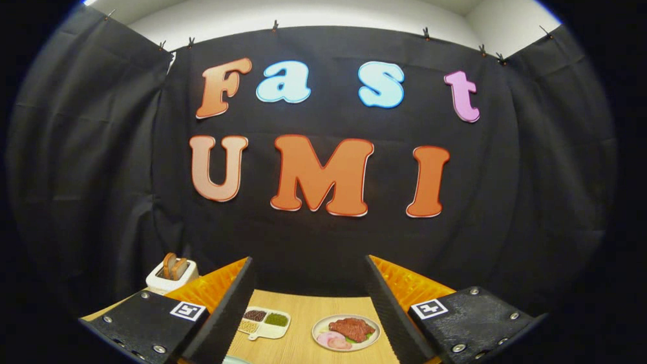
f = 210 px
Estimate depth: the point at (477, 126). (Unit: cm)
69.0
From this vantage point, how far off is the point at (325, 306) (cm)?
65.0
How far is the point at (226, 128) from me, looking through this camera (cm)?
76.4
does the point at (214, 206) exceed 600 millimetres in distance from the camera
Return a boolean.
true
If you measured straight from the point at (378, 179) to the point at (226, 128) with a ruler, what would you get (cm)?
63.2
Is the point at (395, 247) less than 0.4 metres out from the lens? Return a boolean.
false
